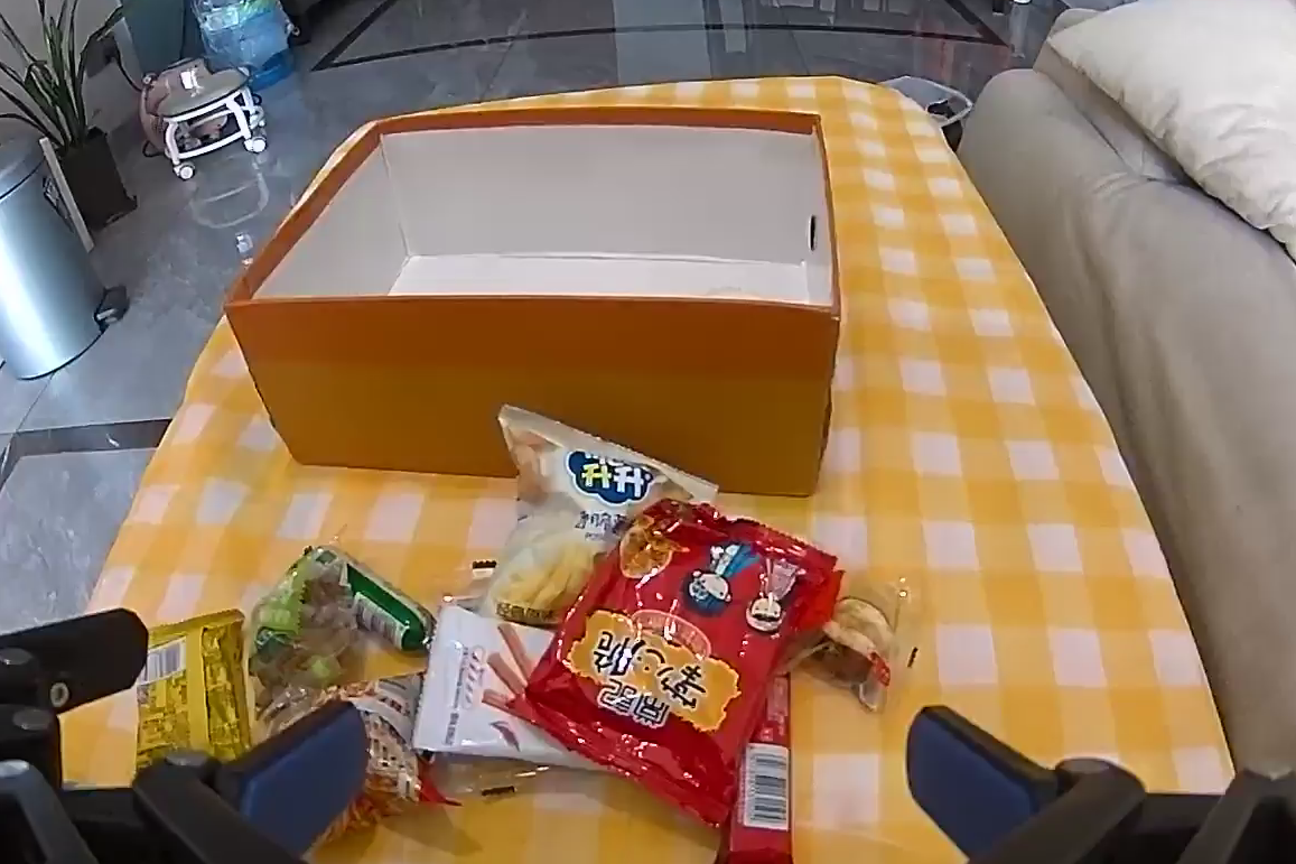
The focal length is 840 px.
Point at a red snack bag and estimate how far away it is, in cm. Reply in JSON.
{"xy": [654, 675], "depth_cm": 30.4}
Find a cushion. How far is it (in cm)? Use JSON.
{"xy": [1240, 83], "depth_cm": 55.1}
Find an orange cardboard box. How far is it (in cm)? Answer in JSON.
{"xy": [374, 315], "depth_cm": 35.5}
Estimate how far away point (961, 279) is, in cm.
52.3
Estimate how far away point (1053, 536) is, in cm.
38.2
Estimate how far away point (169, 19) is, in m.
1.956
